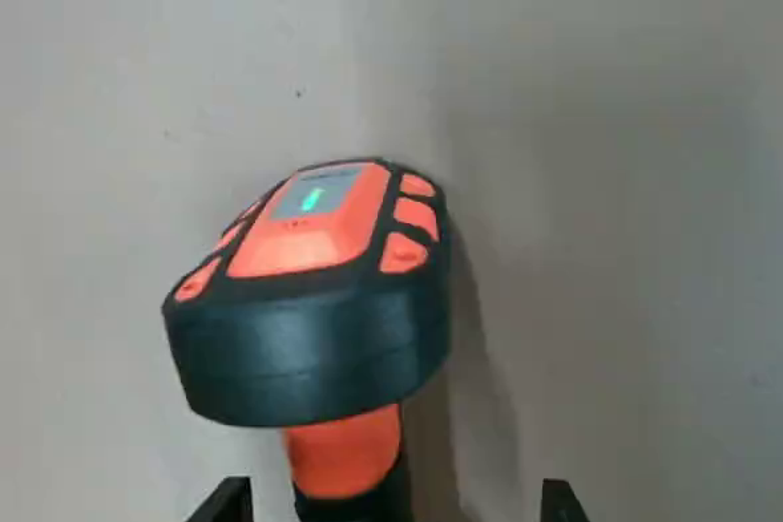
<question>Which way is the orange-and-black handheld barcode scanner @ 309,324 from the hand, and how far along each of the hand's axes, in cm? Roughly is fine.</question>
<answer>1 centimeter left, 6 centimeters up and 5 centimeters back to get there.</answer>
